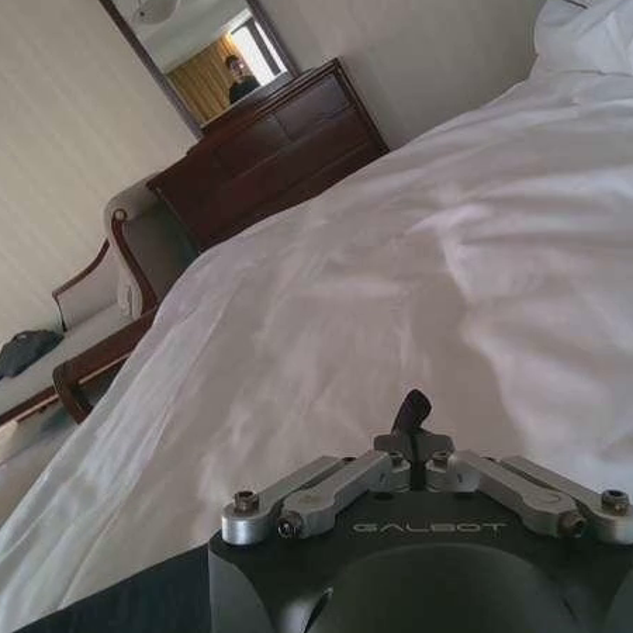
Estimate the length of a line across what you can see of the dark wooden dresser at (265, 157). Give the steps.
Physical span ≈ 112.7 cm
Edge pixels: (170, 207), (362, 107)
Span in pixels = √((362 - 170)² + (207 - 107)²) = 216 px
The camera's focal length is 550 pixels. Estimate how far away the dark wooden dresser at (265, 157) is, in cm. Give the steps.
Distance from the camera = focal length × physical span / span in pixels = 550 × 112.7 / 216 = 287.0 cm
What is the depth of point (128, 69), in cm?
300.4
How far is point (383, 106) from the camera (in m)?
3.142
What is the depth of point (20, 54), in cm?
295.1
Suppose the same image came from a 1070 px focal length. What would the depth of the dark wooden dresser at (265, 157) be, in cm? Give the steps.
Distance from the camera = focal length × physical span / span in pixels = 1070 × 112.7 / 216 = 558.3 cm
